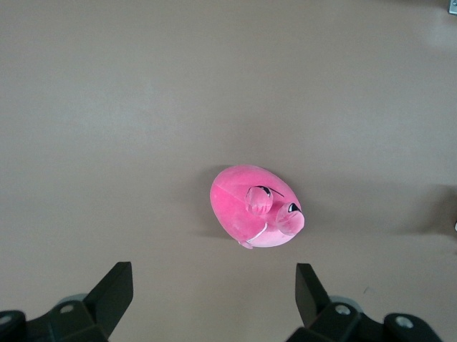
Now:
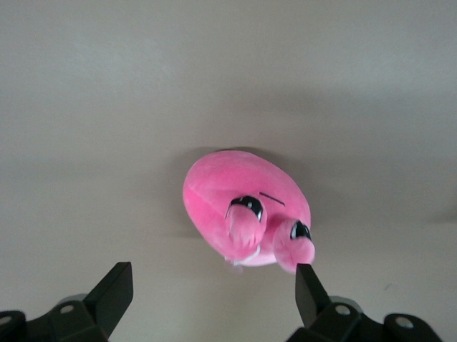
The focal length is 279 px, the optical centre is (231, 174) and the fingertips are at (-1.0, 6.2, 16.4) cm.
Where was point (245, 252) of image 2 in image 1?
[256, 228]
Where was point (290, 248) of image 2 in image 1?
[288, 217]
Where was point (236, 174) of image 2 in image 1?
[252, 176]
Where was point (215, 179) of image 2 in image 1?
[237, 179]
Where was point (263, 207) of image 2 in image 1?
[271, 192]
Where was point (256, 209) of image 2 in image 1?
[266, 190]
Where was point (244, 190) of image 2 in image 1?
[258, 183]
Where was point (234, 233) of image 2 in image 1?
[252, 203]
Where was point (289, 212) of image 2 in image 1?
[286, 201]
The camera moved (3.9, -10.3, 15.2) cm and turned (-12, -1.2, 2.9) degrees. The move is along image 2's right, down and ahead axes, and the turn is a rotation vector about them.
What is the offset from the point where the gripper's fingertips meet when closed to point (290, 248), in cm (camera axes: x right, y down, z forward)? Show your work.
Match in image 1: (288, 217)
Lens distortion: small
Without the rotation = (288, 217) rotated by (12, 1.2, -2.9) degrees = (294, 155)
Disparity in y = 155 - 248 = -93 px
Pixels from centre = 155 - 174 = -19 px
Depth = (focal length · move down - pixels from centre · move ahead) / disparity = (279 · (-10.3) - (-19) · 15.2) / (-93) = (-2873.7 - (-288.8)) / (-93) = -2584.9 / (-93) = 27.8 cm
Right of the camera = (x - centre x) · depth / focal length = (290 - 231) · 27.8 / 279 = 5.9 cm
Down from the camera = (y - centre y) · depth / focal length = (248 - 174) · 27.8 / 279 = 7.4 cm
From the fingertips = (right, down, depth) - fingertips = (5.9, 7.4, 27.8) - (-1.0, 6.2, 16.4) = (6.9, 1.2, 11.4) cm
Between the fingers? no
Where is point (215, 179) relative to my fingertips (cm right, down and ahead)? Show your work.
Match in image 1: (237, 179)
Lens distortion: small
Without the rotation = (237, 179) rotated by (12, 1.2, -2.9) degrees = (242, 119)
Disparity in y = 119 - 179 = -60 px
Pixels from centre = 119 - 174 = -55 px
Depth = (focal length · move down - pixels from centre · move ahead) / disparity = (279 · (-10.3) - (-55) · 15.2) / (-60) = (-2873.7 - (-836)) / (-60) = -2037.7 / (-60) = 34.0 cm
Right of the camera = (x - centre x) · depth / focal length = (215 - 231) · 34.0 / 279 = -1.9 cm
Down from the camera = (y - centre y) · depth / focal length = (179 - 174) · 34.0 / 279 = 0.6 cm
From the fingertips = (right, down, depth) - fingertips = (-1.9, 0.6, 34.0) - (-1.0, 6.2, 16.4) = (-0.9, -5.6, 17.6) cm
Between the fingers? no
